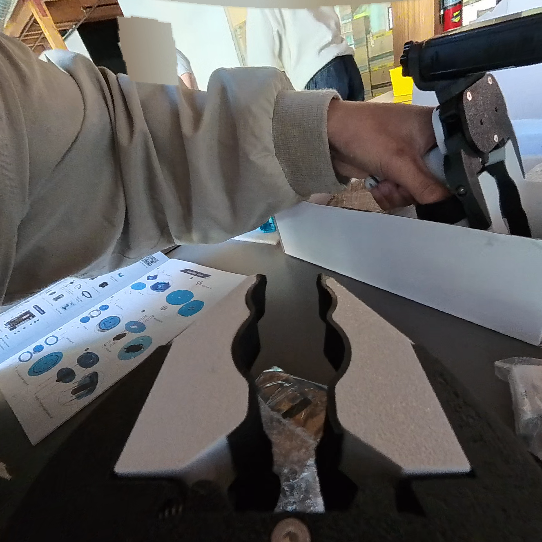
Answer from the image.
Operator: Need to know the nearer one: pixel x=68, y=186 or pixel x=411, y=62. Answer in a sentence.
Robot: Between pixel x=68, y=186 and pixel x=411, y=62, the one that comes first in depth is pixel x=411, y=62.
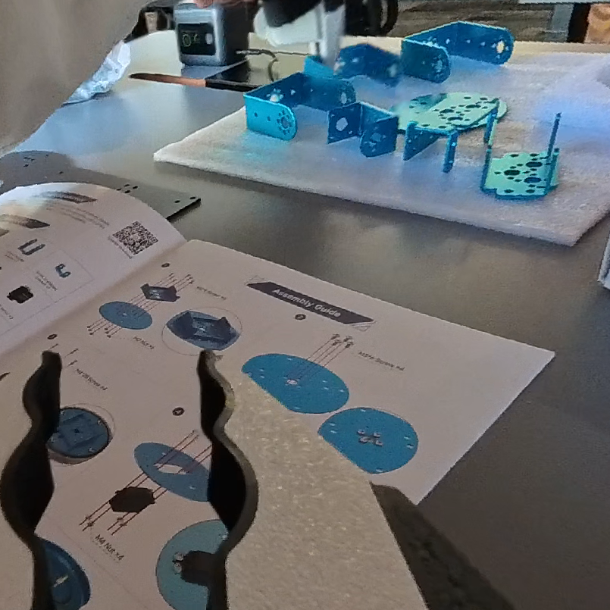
Operator: Need to know the nearer one: pixel x=228, y=455 or pixel x=517, y=323. Answer in a sentence.
Robot: Between pixel x=228, y=455 and pixel x=517, y=323, the one that comes first in depth is pixel x=228, y=455.
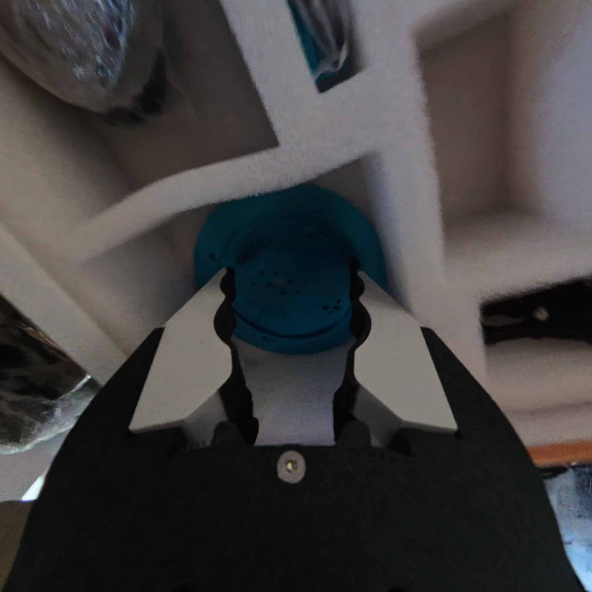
Operator: Need to know the nearer one: pixel x=433, y=78 or pixel x=30, y=375. Answer in a sentence.
Robot: Between pixel x=433, y=78 and pixel x=30, y=375, the one that comes first in depth is pixel x=433, y=78.
